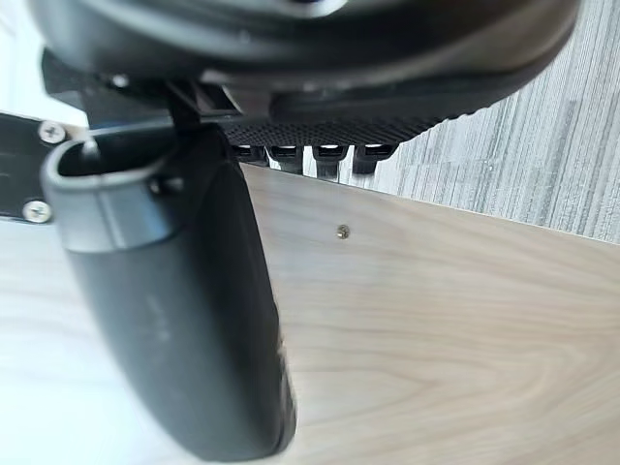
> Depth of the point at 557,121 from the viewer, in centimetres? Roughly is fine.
The camera sees the point at 557,121 at a depth of 87 centimetres.
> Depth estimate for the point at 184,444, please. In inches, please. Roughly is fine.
In this image, the depth of the point at 184,444 is roughly 3 inches.
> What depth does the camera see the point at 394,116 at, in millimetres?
From the viewpoint of this photo, the point at 394,116 is 62 millimetres away.
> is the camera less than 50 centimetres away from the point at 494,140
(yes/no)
No
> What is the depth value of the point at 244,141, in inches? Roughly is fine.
Relative to the camera, the point at 244,141 sits at a depth of 3 inches.
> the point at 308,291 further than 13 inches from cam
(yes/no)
No
